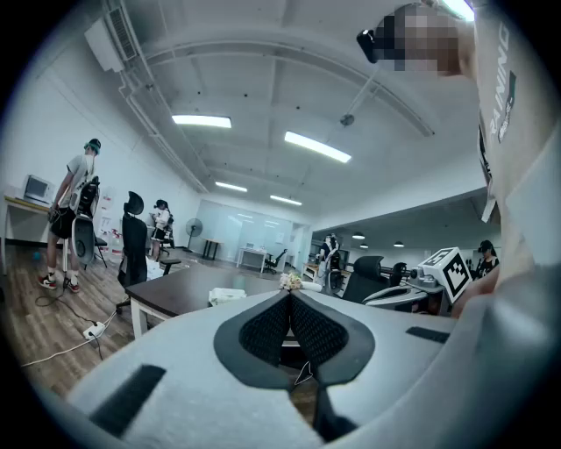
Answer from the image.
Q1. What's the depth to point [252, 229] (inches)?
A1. 225.5 in

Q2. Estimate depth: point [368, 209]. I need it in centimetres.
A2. 294.5 cm

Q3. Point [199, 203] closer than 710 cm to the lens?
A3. yes

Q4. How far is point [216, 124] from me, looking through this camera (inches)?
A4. 72.1 in

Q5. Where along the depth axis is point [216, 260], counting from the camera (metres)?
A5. 4.756 m

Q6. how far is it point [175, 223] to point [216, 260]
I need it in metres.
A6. 2.175 m

